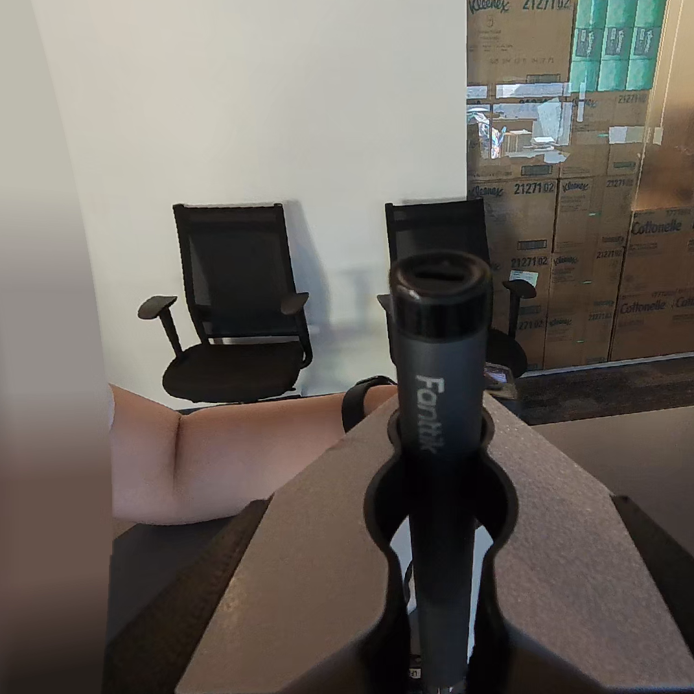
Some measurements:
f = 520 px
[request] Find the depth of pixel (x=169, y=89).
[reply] roughly 229.5 centimetres
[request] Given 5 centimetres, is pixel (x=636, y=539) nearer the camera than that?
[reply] no
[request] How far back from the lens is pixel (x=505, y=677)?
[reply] roughly 6.3 centimetres
